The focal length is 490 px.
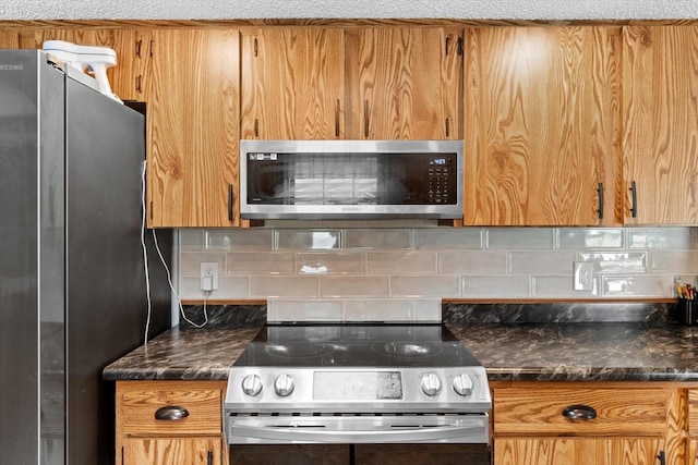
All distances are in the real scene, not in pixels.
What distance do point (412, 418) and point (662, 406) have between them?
79 cm

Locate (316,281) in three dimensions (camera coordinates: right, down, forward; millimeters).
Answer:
(-147, 225, 2236)

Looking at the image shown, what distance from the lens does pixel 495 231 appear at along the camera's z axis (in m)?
2.24

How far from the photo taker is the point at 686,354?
5.53 feet

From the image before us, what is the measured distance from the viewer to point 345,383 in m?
1.56

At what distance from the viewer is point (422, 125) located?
1918mm

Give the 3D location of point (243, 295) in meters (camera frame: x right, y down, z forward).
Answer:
(-0.48, 0.29, 2.24)

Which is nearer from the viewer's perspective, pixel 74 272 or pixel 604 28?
pixel 74 272

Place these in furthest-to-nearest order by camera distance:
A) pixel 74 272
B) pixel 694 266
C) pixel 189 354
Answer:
pixel 694 266 > pixel 189 354 > pixel 74 272

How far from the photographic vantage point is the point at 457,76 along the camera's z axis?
1.93m

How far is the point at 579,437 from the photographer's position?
1550 mm

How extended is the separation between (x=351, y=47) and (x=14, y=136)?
1201mm

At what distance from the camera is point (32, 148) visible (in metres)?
1.27

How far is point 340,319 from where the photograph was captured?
7.32ft

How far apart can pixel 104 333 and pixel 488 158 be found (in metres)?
1.50

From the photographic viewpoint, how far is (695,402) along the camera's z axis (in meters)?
1.53

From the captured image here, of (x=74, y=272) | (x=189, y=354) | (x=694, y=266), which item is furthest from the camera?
(x=694, y=266)

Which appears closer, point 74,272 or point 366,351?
point 74,272

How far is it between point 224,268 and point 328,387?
0.91 meters

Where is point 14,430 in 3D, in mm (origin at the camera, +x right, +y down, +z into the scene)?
(-866, 514, 1267)

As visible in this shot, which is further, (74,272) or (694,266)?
(694,266)

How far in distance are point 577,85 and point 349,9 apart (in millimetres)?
930

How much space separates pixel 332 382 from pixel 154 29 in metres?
1.51
